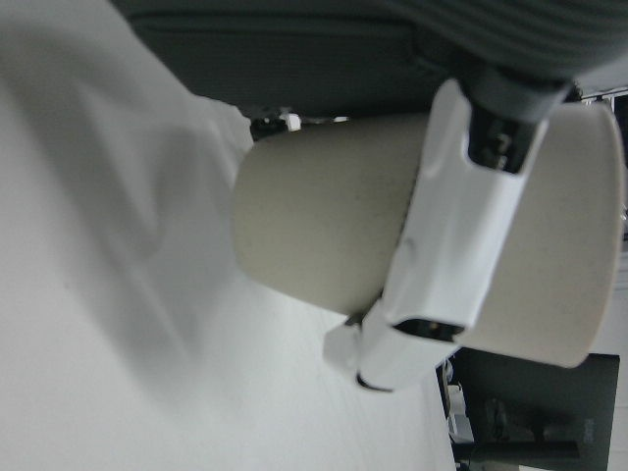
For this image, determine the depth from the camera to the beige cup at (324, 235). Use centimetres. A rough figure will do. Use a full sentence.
Relative to the camera, the beige cup at (324, 235) sits at a depth of 11 cm.
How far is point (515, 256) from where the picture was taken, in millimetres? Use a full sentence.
Point (515, 256) appears at a camera distance of 92 mm.
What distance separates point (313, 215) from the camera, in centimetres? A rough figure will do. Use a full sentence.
Point (313, 215) has a depth from the camera of 11 cm.
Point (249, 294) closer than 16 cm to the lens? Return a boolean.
false
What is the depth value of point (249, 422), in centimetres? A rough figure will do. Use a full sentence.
From where the picture was taken, point (249, 422) is about 20 cm away.
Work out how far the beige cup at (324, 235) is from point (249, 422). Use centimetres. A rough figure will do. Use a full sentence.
Measured point to point, the beige cup at (324, 235) and point (249, 422) are 13 cm apart.
